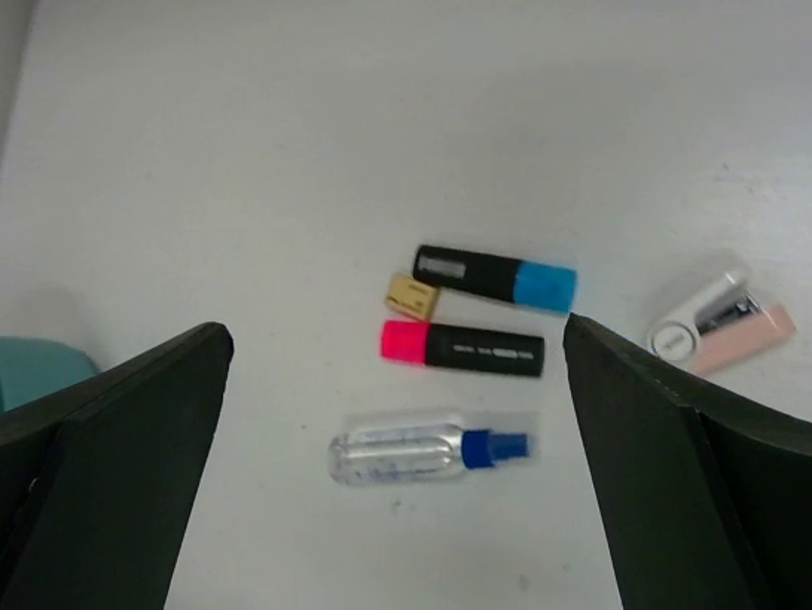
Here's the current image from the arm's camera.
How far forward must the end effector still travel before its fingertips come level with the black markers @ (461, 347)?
Something like 10.5cm.

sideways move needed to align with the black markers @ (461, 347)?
From here, 3.3cm to the right.

